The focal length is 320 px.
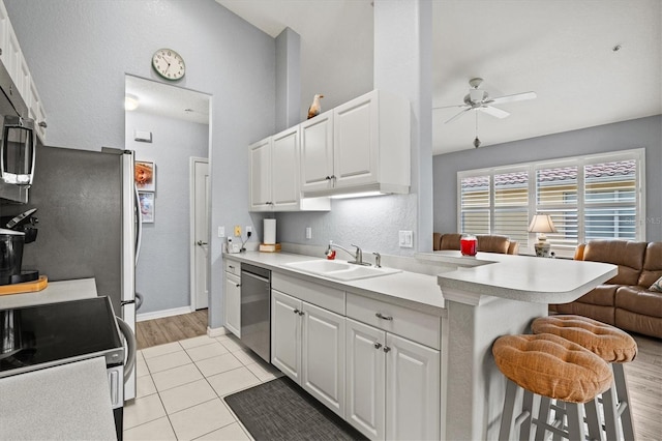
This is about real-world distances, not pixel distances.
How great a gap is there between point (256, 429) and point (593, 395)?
1.72 metres

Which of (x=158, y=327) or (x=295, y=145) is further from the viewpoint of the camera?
(x=158, y=327)

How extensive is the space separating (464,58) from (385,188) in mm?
2421

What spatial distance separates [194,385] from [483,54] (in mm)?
4182

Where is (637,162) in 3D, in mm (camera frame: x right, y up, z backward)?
(4512, 860, -4688)

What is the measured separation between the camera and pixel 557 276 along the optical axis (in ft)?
4.20

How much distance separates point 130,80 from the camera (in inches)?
119

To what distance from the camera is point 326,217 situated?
3.04 metres

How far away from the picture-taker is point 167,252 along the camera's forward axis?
417 centimetres

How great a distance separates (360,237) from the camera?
2.63 meters

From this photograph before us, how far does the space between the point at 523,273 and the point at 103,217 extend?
2.41 meters

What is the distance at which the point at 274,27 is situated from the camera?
3656 mm

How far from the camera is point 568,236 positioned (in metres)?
5.44

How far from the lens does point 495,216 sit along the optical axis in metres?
6.50

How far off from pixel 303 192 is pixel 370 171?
2.90 feet

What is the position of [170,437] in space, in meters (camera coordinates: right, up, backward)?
(-0.94, -1.26, -1.86)

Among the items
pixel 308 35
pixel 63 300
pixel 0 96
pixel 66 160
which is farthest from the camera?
pixel 308 35

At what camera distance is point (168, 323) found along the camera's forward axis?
3.87 meters

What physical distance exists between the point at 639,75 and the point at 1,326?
5.57 meters

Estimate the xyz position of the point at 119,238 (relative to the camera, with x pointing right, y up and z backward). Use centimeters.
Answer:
(-140, -12, -210)

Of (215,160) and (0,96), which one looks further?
(215,160)

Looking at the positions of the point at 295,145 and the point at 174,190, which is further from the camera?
the point at 174,190

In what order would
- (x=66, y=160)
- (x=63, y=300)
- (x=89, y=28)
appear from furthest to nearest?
(x=89, y=28) → (x=66, y=160) → (x=63, y=300)
